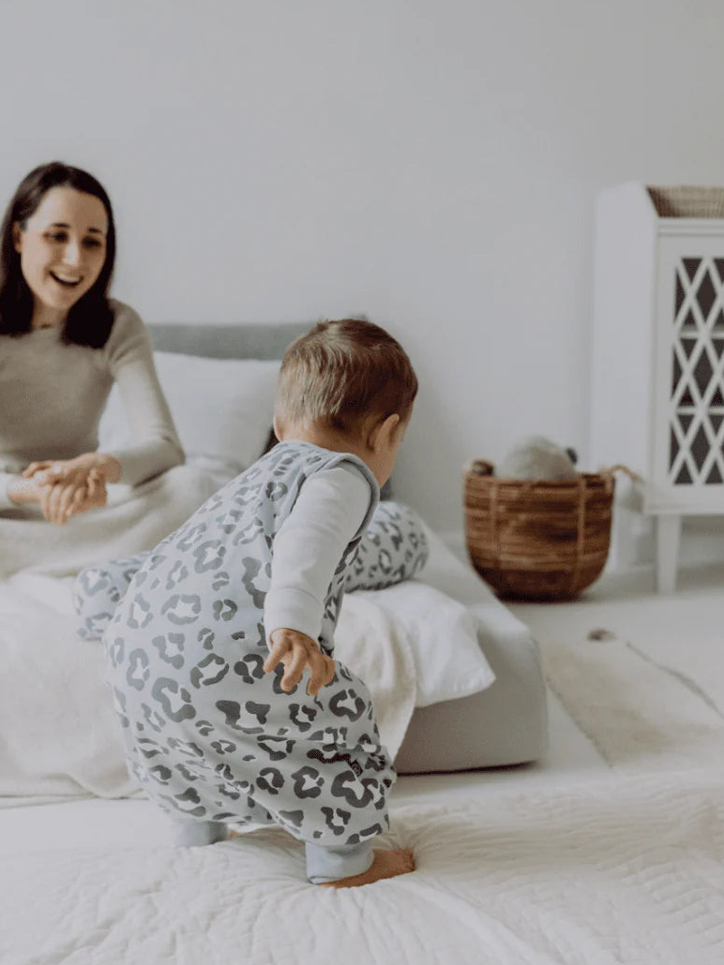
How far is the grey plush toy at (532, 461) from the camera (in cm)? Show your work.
Edges: (496, 472), (577, 472)
Actual size ≈ 19.2 cm
Apparent size = 577 - 496 = 81 px
Focal length ≈ 1150 px
Depth = focal length · actual size / apparent size = 1150 · 19.2 / 81 = 272.6 cm
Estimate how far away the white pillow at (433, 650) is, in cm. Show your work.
Edges: (402, 582), (467, 697)
Actual size ≈ 18.6 cm
Apparent size = √((467 - 402)² + (697 - 582)²) = 132 px
Depth = focal length · actual size / apparent size = 1150 · 18.6 / 132 = 162.0 cm
